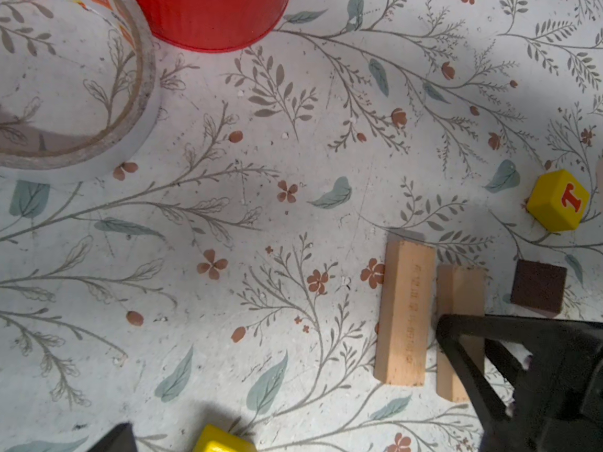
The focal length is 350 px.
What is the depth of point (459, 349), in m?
0.196
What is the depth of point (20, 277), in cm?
15.4
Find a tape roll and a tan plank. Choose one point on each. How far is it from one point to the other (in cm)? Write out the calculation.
Tape roll: pixel (19, 42), depth ≈ 16.0 cm
Tan plank: pixel (406, 300), depth ≈ 19.9 cm
Difference across the image ≈ 21.9 cm
Depth difference = 19.9 - 16.0 = 3.9 cm
Total distance = √(difference across the image² + depth difference²) = √(21.9² + 3.9²) = 22.2 cm
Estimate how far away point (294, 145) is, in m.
0.199
